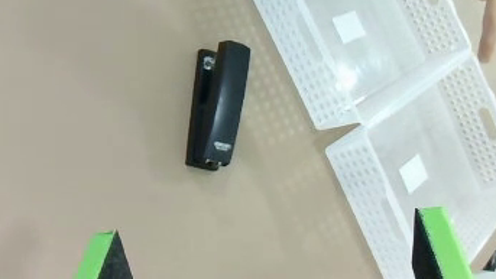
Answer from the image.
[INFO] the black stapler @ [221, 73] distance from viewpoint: 18 in.
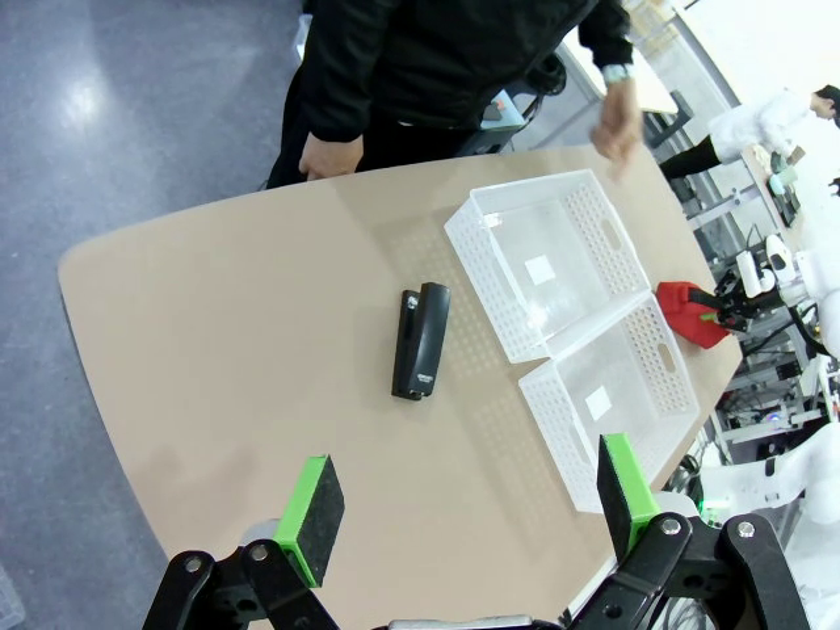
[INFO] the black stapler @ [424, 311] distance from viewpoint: 19 in.
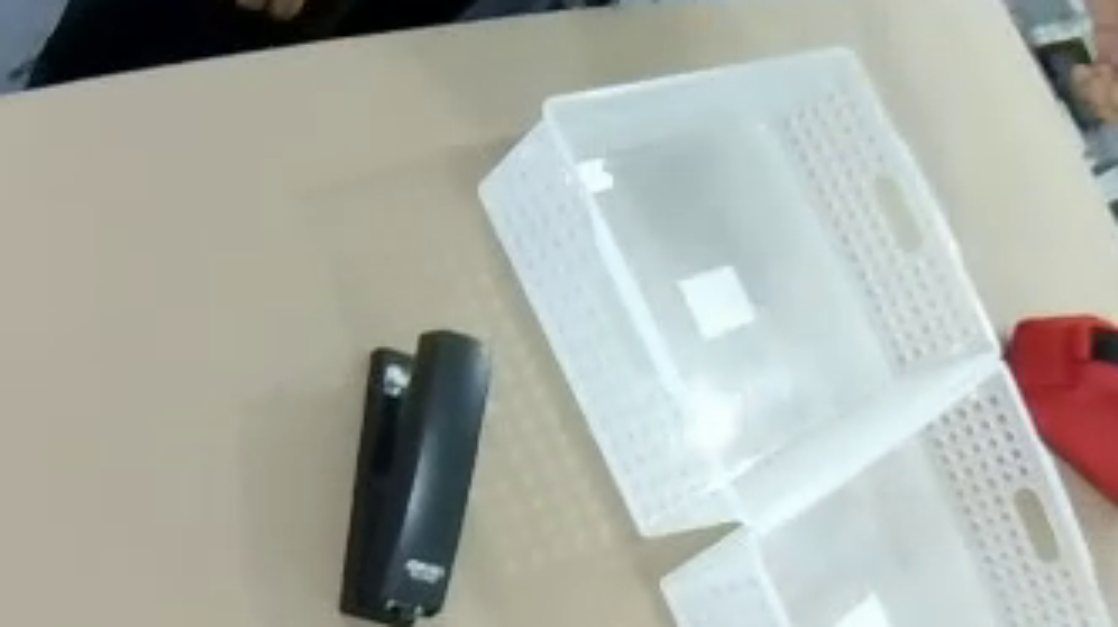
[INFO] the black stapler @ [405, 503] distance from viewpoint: 18 in.
